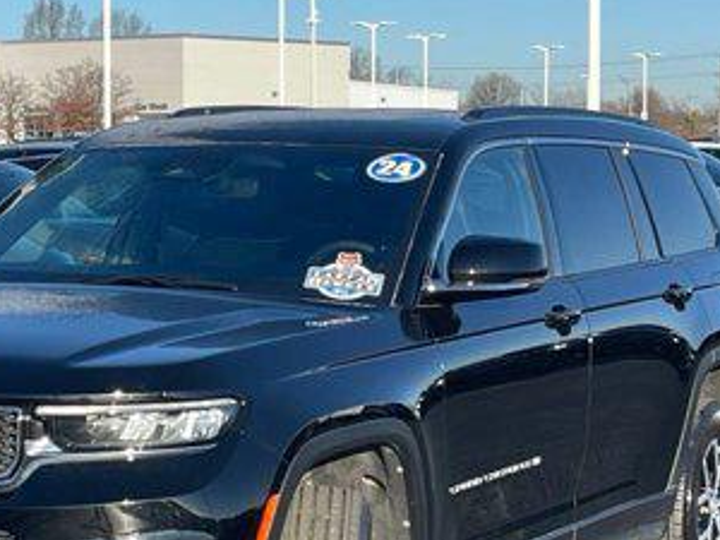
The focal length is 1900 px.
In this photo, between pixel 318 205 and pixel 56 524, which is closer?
pixel 56 524

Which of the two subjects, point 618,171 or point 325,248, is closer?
point 325,248

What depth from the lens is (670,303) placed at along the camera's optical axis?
6.75 metres

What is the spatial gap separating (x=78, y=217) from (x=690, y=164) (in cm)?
271

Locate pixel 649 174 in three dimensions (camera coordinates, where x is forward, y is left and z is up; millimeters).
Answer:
(7096, -1065, 355)

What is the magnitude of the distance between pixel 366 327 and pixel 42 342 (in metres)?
0.92

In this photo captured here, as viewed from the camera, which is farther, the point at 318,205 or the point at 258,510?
the point at 318,205

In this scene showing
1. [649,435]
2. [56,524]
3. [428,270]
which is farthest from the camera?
[649,435]

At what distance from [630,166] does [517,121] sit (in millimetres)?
823

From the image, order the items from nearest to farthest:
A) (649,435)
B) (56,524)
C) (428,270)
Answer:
(56,524) < (428,270) < (649,435)

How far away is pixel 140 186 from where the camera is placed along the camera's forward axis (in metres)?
5.98

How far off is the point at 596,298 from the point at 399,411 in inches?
57.1

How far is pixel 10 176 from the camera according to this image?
60.5ft

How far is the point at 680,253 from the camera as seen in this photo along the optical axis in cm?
707

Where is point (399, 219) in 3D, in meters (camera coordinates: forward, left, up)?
(5.54, -0.11, 0.15)

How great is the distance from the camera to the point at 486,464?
5.44 metres

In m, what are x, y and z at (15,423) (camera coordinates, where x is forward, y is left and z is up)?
(4.34, 0.79, -0.35)

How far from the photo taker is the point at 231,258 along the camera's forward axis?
557 cm

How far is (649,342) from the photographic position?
652 cm

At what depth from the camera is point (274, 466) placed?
447 cm

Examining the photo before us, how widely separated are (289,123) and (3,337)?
1731 mm

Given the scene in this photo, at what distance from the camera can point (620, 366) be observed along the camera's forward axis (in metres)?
6.29

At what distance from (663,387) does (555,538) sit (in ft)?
3.12
